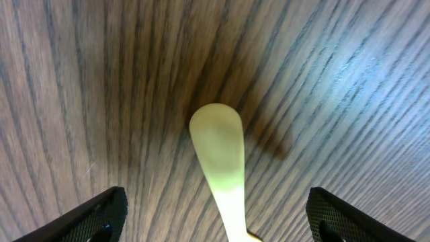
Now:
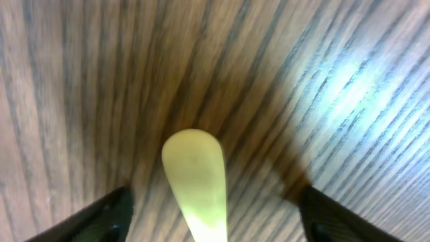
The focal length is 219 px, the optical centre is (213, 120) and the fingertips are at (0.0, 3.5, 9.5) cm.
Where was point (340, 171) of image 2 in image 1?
[345, 137]
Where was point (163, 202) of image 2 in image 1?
[188, 170]
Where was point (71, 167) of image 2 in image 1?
[109, 142]
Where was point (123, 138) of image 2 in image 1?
[155, 114]
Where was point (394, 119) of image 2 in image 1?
[392, 88]
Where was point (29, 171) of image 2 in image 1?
[73, 146]
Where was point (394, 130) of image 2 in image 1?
[393, 98]
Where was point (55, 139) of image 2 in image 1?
[95, 117]
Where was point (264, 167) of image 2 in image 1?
[277, 136]
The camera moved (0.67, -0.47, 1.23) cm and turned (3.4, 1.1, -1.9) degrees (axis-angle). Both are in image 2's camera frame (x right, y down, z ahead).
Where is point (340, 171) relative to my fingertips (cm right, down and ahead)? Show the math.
Same point in image 1: (345, 137)
Lens distortion: small
Corrected for the turn = (345, 137) rotated by (-3.4, -1.1, 1.9) degrees = (339, 154)
Parallax in y = 154 − 171 = -17 px
Pixels from centre = 154 − 120 = 34 px
Depth = (focal length × move down − pixels from centre × move ahead) / parallax = (219 × (-0.47) − 34 × 1.23) / (-17) = (-102.93 − 41.82) / (-17) = -144.75 / (-17) = 8.5 cm
Right of the camera = (x − centre x) × depth / focal length = (340 − 213) × 8.5 / 219 = 4.9 cm
Down from the camera = (y − centre y) × depth / focal length = (171 − 120) × 8.5 / 219 = 2.0 cm
From the fingertips = (right, down, depth) − fingertips = (4.9, 2.0, 8.5) − (0.0, 3.5, 9.5) = (4.9, -1.5, -1.0) cm
Between the fingers? no
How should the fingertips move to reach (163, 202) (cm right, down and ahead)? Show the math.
Same point in image 1: (188, 170)
Lens distortion: small
Corrected for the turn = (188, 170) rotated by (-3.4, -1.1, 1.9) degrees = (181, 183)
Parallax in y = 183 − 202 = -19 px
Pixels from centre = 183 − 120 = 63 px
Depth = (focal length × move down − pixels from centre × move ahead) / parallax = (219 × (-0.47) − 63 × 1.23) / (-19) = (-102.93 − 77.49) / (-19) = -180.42 / (-19) = 9.5 cm
Right of the camera = (x − centre x) × depth / focal length = (163 − 213) × 9.5 / 219 = -2.2 cm
Down from the camera = (y − centre y) × depth / focal length = (202 − 120) × 9.5 / 219 = 3.6 cm
From the fingertips = (right, down, depth) − fingertips = (-2.2, 3.6, 9.5) − (0.0, 3.5, 9.5) = (-2.2, 0.1, 0.0) cm
Between the fingers? maybe
